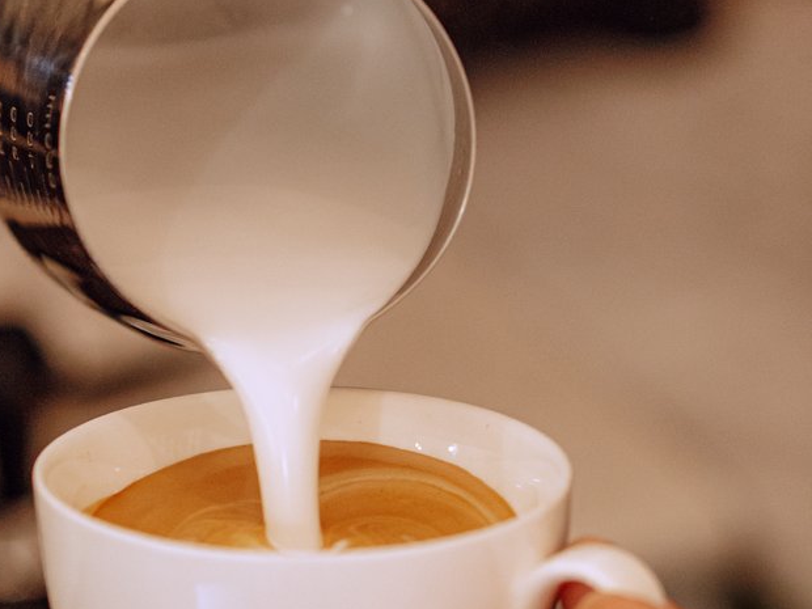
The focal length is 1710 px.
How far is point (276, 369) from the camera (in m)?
0.359
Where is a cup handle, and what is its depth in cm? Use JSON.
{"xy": [583, 571], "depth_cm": 29.7}
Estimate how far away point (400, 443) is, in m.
0.375
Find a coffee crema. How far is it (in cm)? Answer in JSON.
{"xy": [347, 499], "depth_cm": 36.6}
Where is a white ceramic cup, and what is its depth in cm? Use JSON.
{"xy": [312, 593], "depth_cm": 29.1}
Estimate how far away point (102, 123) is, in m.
0.349
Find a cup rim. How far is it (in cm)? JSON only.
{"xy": [299, 557], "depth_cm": 29.1}
